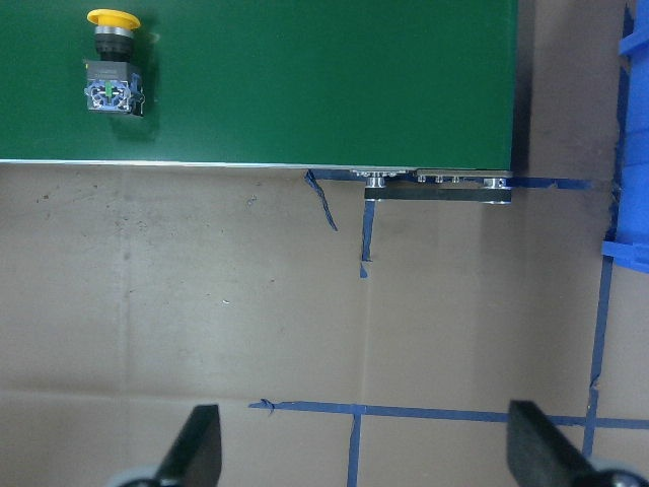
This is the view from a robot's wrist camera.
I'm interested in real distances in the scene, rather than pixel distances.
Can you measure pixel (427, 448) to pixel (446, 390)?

0.066 metres

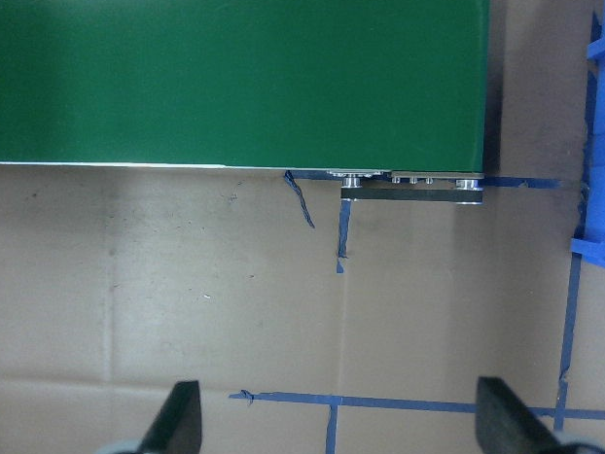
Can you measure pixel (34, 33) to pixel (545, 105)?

0.483 metres

